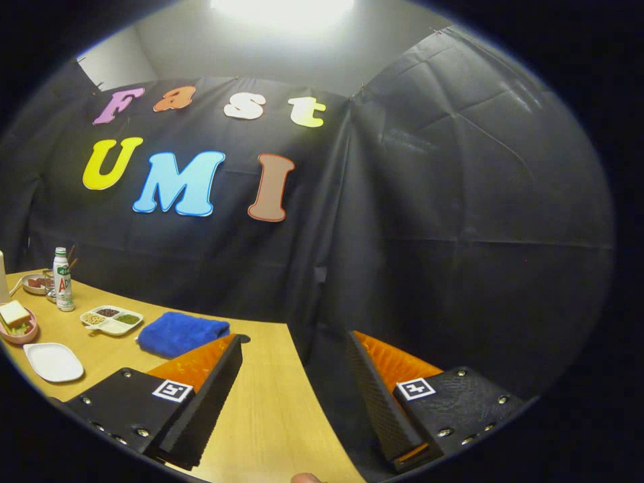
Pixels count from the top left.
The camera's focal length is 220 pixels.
The spot at (394,115) and the spot at (180,373): distance, in centimeters?
=> ~99.9 centimeters
Determine the distance from the spot at (390,390) to the spot at (197,366). Use centimeters.
=> ~9.5 centimeters
Depth reading at the spot at (180,373), in centimeters?
=> ~7.0 centimeters
